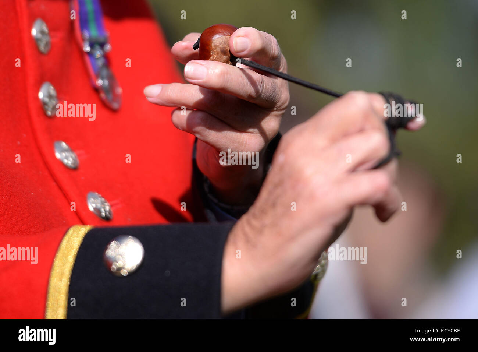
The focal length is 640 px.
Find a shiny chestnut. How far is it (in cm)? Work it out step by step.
Position in the image: (216, 43)
Edge pixels: (210, 60), (223, 23)
Span in the image = √((223 - 210)² + (60 - 23)²) = 39 px
Real span ≈ 2.8 cm
Distance = focal length × real span / span in the image = 640 × 2.8 / 39 = 45.9 cm
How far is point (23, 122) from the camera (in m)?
0.547
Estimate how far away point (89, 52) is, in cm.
63.5
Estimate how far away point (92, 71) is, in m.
0.633
